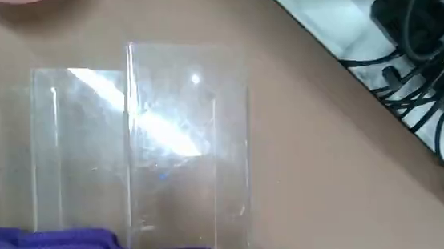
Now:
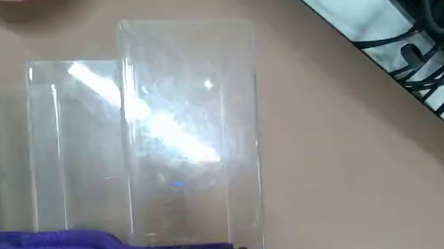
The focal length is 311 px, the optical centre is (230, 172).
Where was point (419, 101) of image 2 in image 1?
[397, 119]
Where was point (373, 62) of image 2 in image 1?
[357, 79]
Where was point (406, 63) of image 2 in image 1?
[387, 83]
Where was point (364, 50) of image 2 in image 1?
[349, 68]
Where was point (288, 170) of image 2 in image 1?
[274, 177]
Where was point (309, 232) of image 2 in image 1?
[291, 236]
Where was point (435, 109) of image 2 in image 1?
[410, 126]
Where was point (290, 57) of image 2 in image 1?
[281, 71]
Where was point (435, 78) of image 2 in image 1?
[412, 98]
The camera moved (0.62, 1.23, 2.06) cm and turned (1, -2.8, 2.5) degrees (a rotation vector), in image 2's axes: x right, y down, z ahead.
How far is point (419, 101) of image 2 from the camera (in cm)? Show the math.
In image 1: (397, 119)
Lens distortion: small
Without the rotation = (397, 119) rotated by (-1, 2.8, -2.5) degrees = (414, 115)
Disparity in y = 115 - 101 = 14 px
Pixels from centre = 115 - 172 = -57 px
Depth = (focal length * move down - pixels from centre * move ahead) / disparity = (311 * 1.23 - (-57) * 2.06) / 14 = (382.53 - (-117.42)) / 14 = 499.95 / 14 = 35.7 cm
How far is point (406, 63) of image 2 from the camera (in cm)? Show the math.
In image 1: (387, 83)
Lens distortion: small
Without the rotation = (387, 83) rotated by (-1, 2.8, -2.5) degrees = (402, 79)
Disparity in y = 79 - 63 = 16 px
Pixels from centre = 79 - 172 = -93 px
Depth = (focal length * move down - pixels from centre * move ahead) / disparity = (311 * 1.23 - (-93) * 2.06) / 16 = (382.53 - (-191.58)) / 16 = 574.11 / 16 = 35.9 cm
